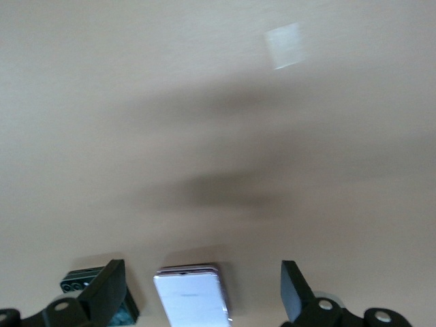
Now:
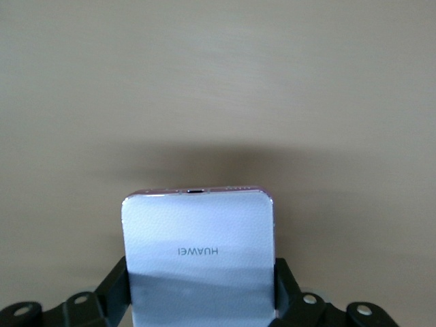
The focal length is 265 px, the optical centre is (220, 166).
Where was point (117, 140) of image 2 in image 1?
[413, 125]
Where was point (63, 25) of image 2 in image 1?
[359, 45]
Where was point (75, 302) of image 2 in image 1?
on the gripper
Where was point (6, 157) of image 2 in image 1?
[315, 166]
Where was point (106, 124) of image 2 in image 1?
[402, 115]
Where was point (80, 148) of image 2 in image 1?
[379, 141]
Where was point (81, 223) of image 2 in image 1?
[382, 198]
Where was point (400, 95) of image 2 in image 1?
out of view
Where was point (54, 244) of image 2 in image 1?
[359, 220]
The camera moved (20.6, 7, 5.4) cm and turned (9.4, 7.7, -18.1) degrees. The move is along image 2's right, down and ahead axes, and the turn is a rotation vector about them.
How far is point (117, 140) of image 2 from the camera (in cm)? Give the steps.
Same point in image 1: (413, 125)
Lens distortion: small
Corrected for the turn = (413, 125) rotated by (-9.4, -7.7, 18.1) degrees = (361, 221)
Shift in x = 361 - 117 = 244 px
Pixels from centre = 361 - 220 = 141 px
Depth = (focal length · move right - pixels from centre · move ahead) / shift = (265 · 20.6 - 141 · 5.4) / 244 = (5459 - 761.4) / 244 = 4697.6 / 244 = 19.3 cm
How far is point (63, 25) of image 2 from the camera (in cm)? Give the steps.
Same point in image 1: (359, 45)
Lens distortion: small
Corrected for the turn = (359, 45) rotated by (-9.4, -7.7, 18.1) degrees = (332, 137)
Shift in x = 332 - 63 = 269 px
Pixels from centre = 332 - 220 = 112 px
Depth = (focal length · move right - pixels from centre · move ahead) / shift = (265 · 20.6 - 112 · 5.4) / 269 = (5459 - 604.8) / 269 = 4854.2 / 269 = 18.0 cm
